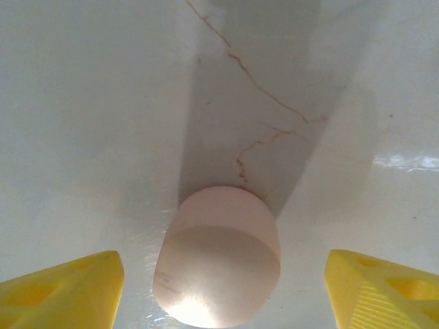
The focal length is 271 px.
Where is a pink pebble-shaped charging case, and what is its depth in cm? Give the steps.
Position in the image: (220, 257)
Endpoints: (164, 239), (278, 278)
Apparent size = sqrt((278 - 164)**2 + (278 - 239)**2) = 120 px
True size ~ 4.0 cm
Distance from the camera = focal length * true size / apparent size = 271 * 4.0 / 120 = 9.0 cm
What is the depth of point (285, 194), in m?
0.098
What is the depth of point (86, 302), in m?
0.075
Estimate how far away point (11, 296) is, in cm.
6.7
